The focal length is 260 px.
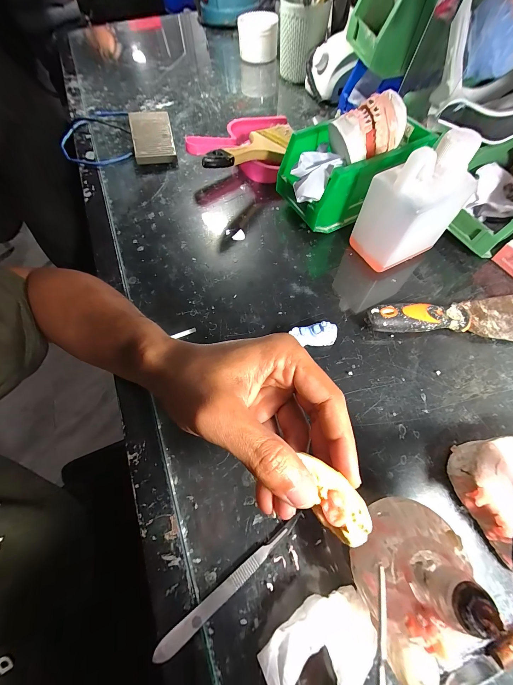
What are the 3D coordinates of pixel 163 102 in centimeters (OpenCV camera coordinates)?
(-20.1, -51.6, 54.9)

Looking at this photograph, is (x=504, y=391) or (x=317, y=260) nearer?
(x=504, y=391)

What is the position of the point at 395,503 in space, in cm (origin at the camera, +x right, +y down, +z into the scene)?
(10.0, 11.6, 18.5)

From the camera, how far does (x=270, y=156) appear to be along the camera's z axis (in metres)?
0.389

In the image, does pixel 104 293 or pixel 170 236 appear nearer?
pixel 104 293

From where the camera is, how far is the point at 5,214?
1192 mm

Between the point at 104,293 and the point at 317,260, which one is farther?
the point at 317,260

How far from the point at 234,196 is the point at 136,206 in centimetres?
15.4

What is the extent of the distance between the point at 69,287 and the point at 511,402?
0.451 metres

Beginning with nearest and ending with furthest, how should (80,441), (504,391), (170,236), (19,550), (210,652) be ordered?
(210,652)
(19,550)
(504,391)
(170,236)
(80,441)

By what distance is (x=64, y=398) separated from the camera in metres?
1.044

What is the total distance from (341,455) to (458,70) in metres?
0.439

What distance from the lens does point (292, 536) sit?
0.214 m

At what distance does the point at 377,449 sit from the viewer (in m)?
0.242

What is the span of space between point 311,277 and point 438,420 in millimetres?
211

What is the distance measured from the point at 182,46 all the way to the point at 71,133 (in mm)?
987

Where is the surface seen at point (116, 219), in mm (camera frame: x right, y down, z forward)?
(-214, -189, 390)

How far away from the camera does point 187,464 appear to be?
242 mm

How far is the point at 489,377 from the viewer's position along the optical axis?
0.270m

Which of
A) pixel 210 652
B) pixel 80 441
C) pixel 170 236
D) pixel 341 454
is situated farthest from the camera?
pixel 80 441

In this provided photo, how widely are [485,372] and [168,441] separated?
33.8cm

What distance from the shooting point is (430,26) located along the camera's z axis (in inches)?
10.84

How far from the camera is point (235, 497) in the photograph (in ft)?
0.749
